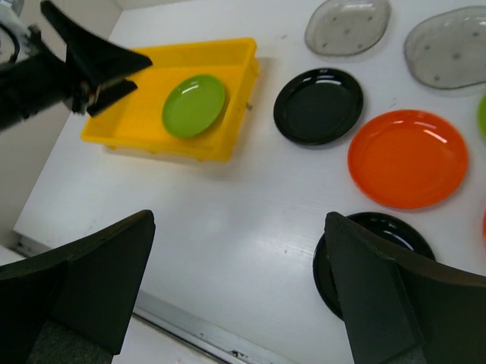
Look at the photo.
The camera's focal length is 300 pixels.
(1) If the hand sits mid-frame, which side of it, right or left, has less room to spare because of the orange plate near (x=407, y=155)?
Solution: Right
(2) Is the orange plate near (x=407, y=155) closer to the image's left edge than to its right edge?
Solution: No
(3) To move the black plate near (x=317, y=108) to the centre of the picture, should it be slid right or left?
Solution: Left
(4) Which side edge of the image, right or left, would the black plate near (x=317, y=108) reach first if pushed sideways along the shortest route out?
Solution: Right
